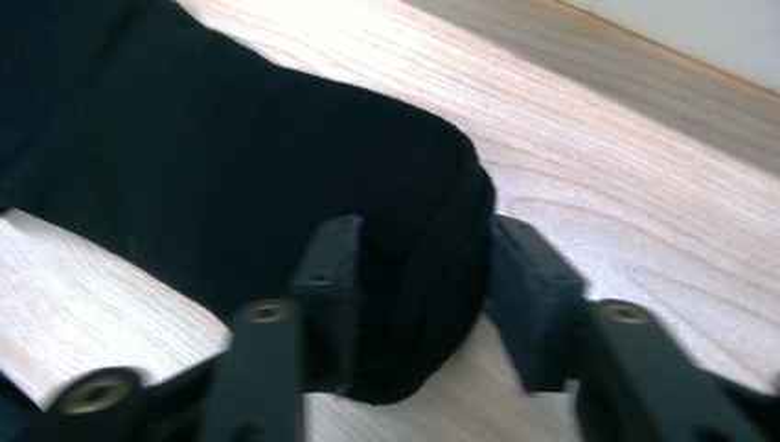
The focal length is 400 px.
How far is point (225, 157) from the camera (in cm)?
12.5
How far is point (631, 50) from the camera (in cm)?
13.0
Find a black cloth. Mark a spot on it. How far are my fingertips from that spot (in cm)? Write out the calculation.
Where the fingertips would meet: pixel (420, 244), depth ~ 11.2 cm
Black cloth: pixel (184, 151), depth ~ 12.8 cm
Ahead = object depth - fingertip depth = 12.8 - 11.2 = 1.6 cm
Right of the fingertips ~ -7.5 cm
Down from the fingertips ~ -2.9 cm
Straight-line distance = sqrt(ahead**2 + right**2 + down**2) = sqrt(1.6**2 + (-7.5)**2 + (-2.9)**2) = 8.2 cm
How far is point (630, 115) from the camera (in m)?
0.126
